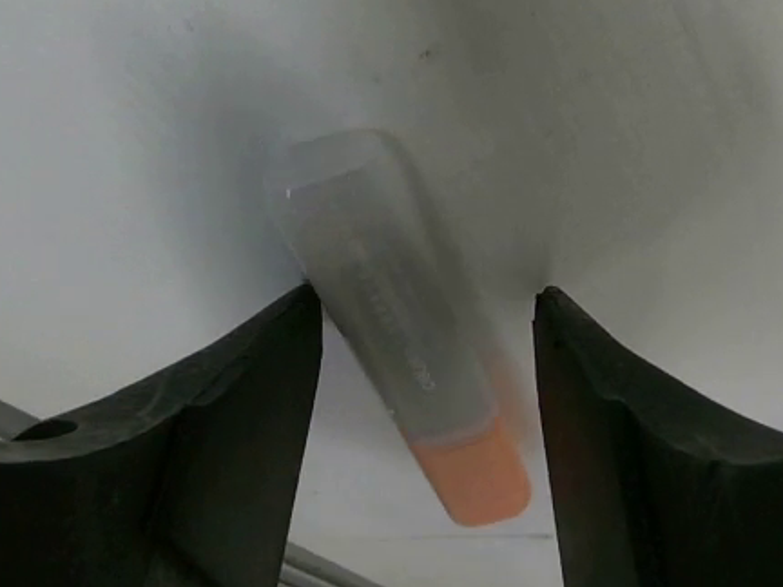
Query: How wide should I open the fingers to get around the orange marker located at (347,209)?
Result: Somewhere near 2.3 centimetres.
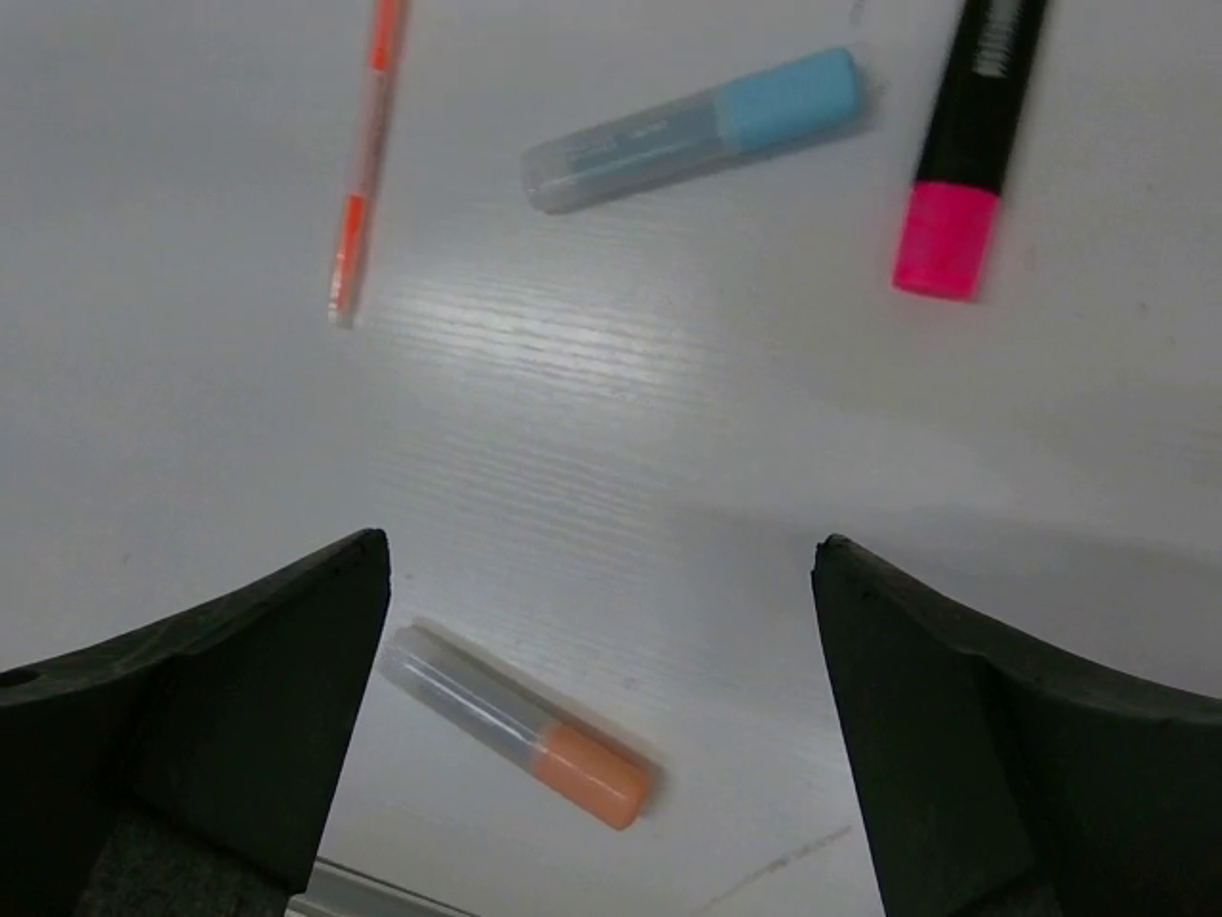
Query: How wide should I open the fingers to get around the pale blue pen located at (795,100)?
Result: Somewhere near 2.2 centimetres.
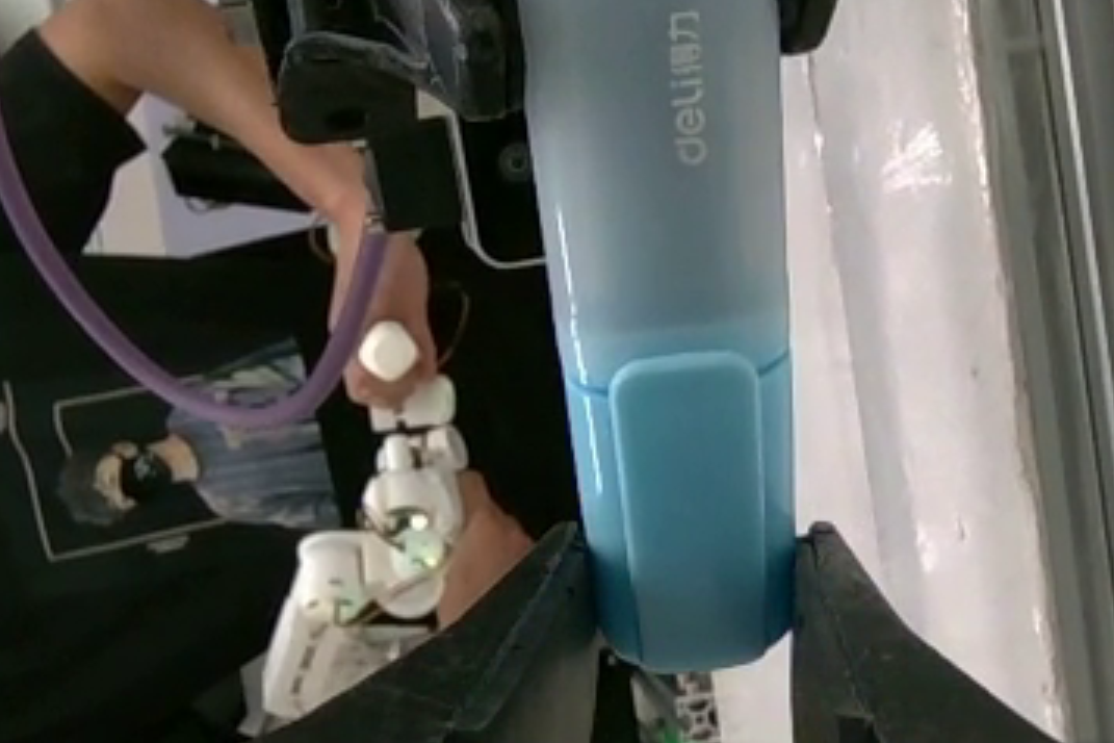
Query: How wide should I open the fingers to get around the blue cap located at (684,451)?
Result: Somewhere near 2.2 centimetres.
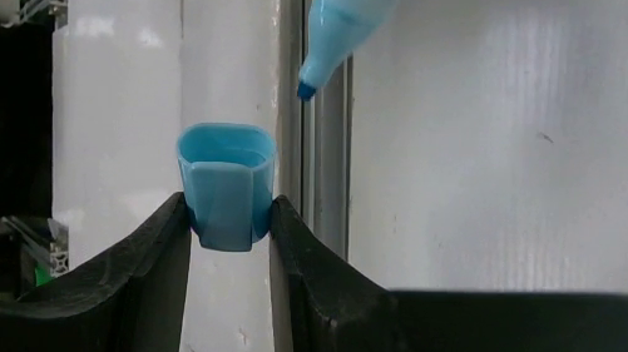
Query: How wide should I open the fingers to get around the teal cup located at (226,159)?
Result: Somewhere near 2.2 centimetres.
